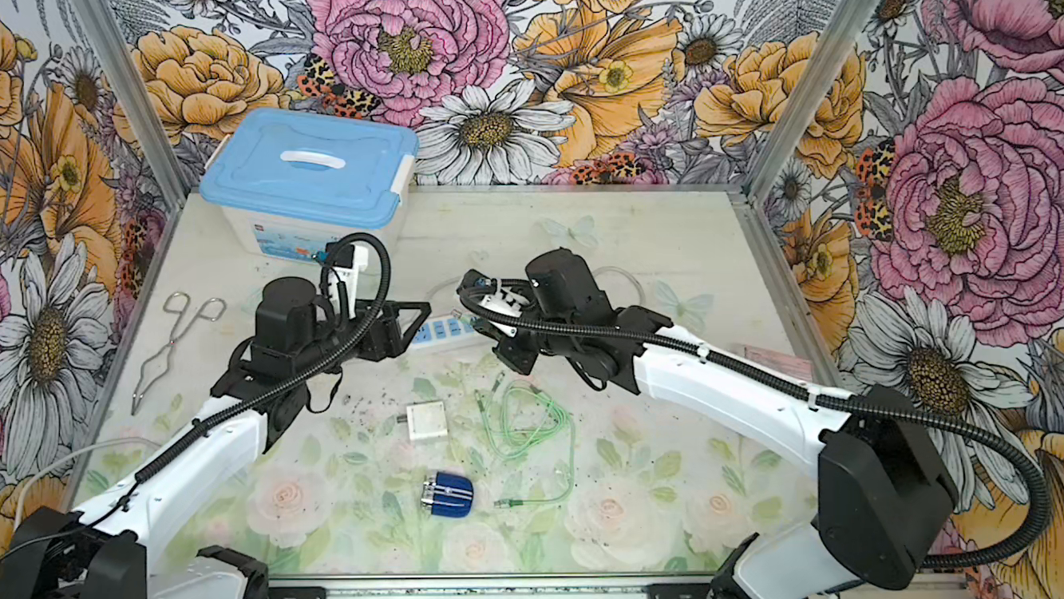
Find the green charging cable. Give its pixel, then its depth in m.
(518, 418), 0.928 m
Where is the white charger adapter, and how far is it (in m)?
(426, 420), 0.891 m
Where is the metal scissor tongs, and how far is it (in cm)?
(178, 302), 106.6 cm
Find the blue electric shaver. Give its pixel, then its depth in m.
(444, 493), 0.822 m
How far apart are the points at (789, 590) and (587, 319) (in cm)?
32.4
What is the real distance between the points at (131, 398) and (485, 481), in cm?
55.3
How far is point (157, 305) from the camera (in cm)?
106.1
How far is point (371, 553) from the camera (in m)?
0.814
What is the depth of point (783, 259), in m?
1.193
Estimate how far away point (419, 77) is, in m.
1.088
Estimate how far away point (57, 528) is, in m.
0.429
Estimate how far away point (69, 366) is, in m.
0.918
